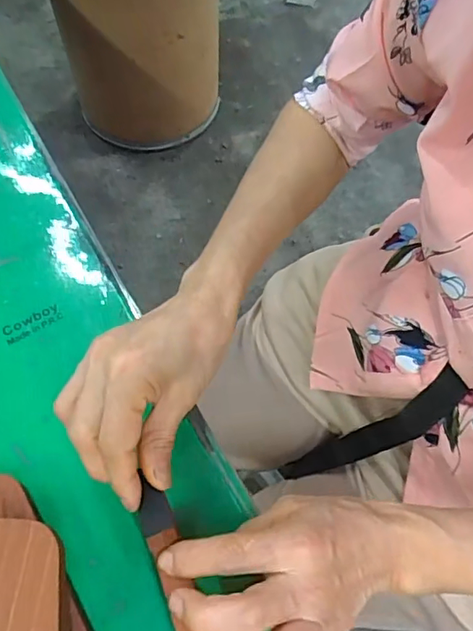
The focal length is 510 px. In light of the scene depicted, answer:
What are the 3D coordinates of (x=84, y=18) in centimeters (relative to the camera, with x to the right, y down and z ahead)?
(-30.5, -59.4, 97.2)

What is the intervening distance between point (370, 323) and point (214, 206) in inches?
35.86

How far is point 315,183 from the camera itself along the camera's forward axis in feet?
1.145

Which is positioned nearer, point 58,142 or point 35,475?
point 35,475

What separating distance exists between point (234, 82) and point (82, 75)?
1.562 ft

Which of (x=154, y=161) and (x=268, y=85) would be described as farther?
(x=268, y=85)

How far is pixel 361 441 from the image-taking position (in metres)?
0.448

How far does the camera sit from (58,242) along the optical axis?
41.4 centimetres

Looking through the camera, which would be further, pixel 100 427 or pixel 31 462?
pixel 31 462

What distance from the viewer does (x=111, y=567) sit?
0.320m

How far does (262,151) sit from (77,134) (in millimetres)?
1121

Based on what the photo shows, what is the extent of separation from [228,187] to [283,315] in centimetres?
87.2

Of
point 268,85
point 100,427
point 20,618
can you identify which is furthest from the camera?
point 268,85

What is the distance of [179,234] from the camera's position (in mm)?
1228

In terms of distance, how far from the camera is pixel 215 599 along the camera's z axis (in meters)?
0.258

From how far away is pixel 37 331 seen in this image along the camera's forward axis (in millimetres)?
383

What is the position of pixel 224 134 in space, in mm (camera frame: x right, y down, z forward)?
(-33, -496, 1359)

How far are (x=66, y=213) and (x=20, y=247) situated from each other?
47mm

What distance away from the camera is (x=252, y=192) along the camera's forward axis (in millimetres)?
332

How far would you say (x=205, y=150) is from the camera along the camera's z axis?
132.5 centimetres

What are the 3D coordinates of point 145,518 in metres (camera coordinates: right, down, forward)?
(-0.048, 0.105, 0.281)

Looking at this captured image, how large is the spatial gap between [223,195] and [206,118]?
236 millimetres

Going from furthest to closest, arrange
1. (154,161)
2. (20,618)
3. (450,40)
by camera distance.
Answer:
(154,161) → (20,618) → (450,40)
